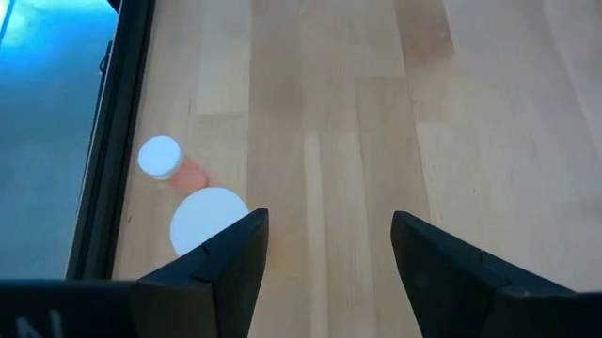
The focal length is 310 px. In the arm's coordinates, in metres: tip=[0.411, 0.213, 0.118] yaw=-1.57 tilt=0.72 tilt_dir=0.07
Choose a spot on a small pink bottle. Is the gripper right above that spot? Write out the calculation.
Small pink bottle: pixel (164, 161)
Going straight down, the gripper lands at: (328, 257)
Gap right in the picture ≈ -0.100 m
Gap up in the picture ≈ 0.051 m
Picture right, in the arm's axes = (cos(yaw), sin(yaw)) = (cos(-1.57), sin(-1.57)) = (0.001, -1.000)
Picture up, in the arm's axes = (-sin(yaw), cos(yaw)) = (1.000, 0.001)
Move = gap right · picture right + gap up · picture up = -0.100 · (0.001, -1.000) + 0.051 · (1.000, 0.001) = (0.051, 0.100) m
Goal = tip + move = (0.411, 0.213) + (0.051, 0.100) = (0.462, 0.313) m
Length of the move = √(0.051² + 0.100²) = 0.112 m
Lined up (within 0.02 m)? 0.112 ≥ 0.02, so no
